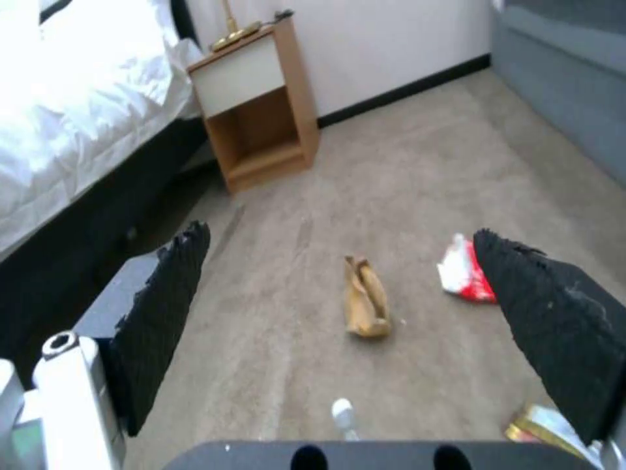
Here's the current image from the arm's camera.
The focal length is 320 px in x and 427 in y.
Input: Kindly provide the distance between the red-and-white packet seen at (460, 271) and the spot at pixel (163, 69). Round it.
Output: About 103 cm.
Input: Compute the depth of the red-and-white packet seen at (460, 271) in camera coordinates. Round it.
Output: About 64 cm.
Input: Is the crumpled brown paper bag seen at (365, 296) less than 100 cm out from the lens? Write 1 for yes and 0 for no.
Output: 1
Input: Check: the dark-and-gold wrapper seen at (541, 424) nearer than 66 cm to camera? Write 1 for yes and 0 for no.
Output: 1
